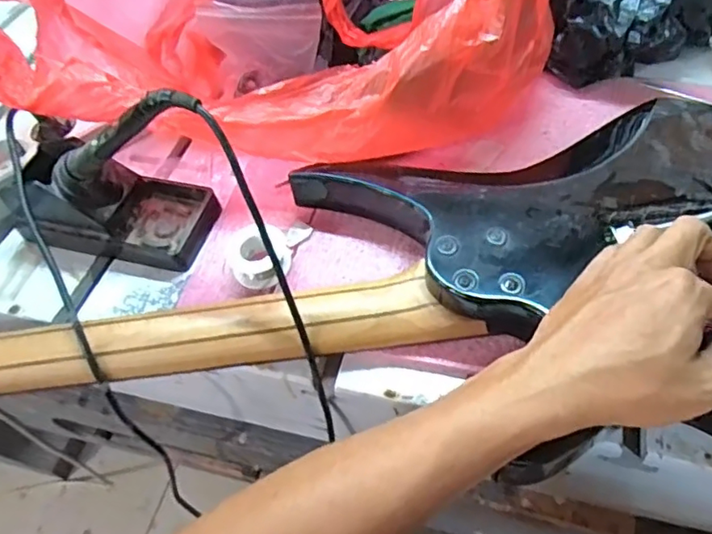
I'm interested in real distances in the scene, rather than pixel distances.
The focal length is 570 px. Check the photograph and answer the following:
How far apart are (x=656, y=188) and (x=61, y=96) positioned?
0.439 m

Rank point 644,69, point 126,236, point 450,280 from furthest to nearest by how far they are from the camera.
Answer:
point 644,69 → point 126,236 → point 450,280

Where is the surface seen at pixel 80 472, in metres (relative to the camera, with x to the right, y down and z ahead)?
(-0.510, 0.376, 1.177)

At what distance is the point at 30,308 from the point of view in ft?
1.562

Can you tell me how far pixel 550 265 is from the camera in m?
0.371

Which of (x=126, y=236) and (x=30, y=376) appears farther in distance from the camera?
(x=126, y=236)

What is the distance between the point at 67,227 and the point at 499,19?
37.0 cm

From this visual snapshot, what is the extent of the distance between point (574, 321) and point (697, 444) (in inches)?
5.64

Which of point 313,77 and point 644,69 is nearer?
point 313,77

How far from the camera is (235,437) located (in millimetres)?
555

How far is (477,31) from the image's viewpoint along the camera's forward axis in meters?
0.394

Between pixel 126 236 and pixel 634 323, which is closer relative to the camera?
pixel 634 323

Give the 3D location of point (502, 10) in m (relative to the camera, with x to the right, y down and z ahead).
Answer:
(0.106, -0.185, 0.386)

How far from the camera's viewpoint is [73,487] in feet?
3.837

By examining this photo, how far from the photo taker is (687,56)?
545 mm

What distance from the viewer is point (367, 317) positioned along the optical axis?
1.305 feet

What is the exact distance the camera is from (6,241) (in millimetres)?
494

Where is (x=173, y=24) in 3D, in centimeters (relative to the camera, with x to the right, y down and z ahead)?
(-18.5, -24.9, 57.8)

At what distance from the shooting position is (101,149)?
0.402 m

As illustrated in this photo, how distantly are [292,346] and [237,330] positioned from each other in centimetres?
3.9

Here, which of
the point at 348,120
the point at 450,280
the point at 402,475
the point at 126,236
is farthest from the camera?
the point at 126,236

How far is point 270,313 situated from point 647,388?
23.7cm

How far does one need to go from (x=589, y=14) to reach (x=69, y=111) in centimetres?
43.3
